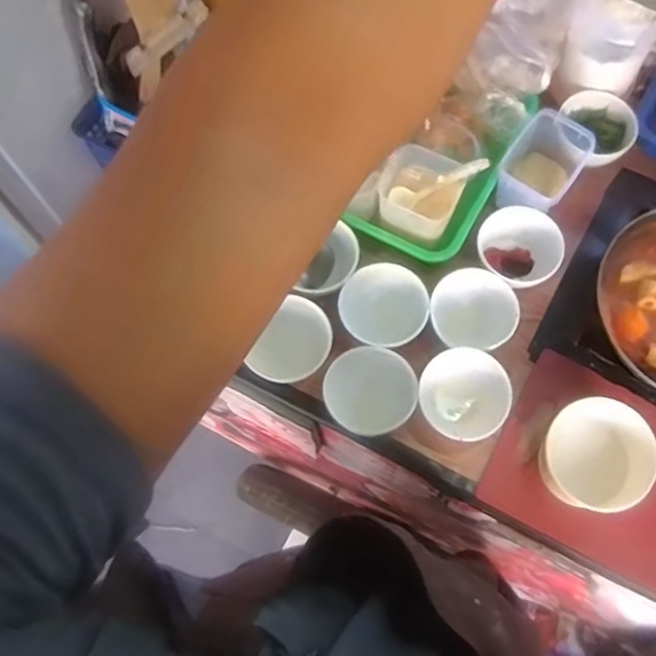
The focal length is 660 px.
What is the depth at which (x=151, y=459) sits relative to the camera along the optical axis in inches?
10.52

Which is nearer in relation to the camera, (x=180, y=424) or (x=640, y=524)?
(x=180, y=424)

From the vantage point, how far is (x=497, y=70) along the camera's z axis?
768mm

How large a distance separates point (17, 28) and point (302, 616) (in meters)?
0.513

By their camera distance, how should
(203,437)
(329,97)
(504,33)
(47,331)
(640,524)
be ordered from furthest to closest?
(203,437)
(504,33)
(640,524)
(329,97)
(47,331)

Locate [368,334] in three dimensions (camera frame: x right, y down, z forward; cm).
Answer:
(4.5, 0.9, 71.0)

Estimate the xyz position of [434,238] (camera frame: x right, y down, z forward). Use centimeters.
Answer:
(11.9, -9.8, 72.6)

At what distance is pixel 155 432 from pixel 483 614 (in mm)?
240

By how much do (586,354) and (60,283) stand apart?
59.3cm

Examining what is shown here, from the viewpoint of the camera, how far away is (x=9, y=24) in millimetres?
559

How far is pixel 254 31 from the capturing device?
0.260 metres

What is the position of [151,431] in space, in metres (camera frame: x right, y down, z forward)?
(-0.066, 0.040, 0.254)

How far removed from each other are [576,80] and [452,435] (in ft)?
1.500

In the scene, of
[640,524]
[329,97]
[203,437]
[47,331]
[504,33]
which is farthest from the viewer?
[203,437]

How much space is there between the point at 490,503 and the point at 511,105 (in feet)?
1.429

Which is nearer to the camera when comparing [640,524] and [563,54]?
[640,524]

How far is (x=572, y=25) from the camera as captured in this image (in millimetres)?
767

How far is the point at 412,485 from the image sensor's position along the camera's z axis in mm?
815

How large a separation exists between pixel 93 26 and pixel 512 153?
438 millimetres

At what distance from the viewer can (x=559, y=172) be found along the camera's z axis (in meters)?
0.783

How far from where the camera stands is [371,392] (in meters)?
0.736

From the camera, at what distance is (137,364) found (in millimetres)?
235

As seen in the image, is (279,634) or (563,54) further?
(563,54)
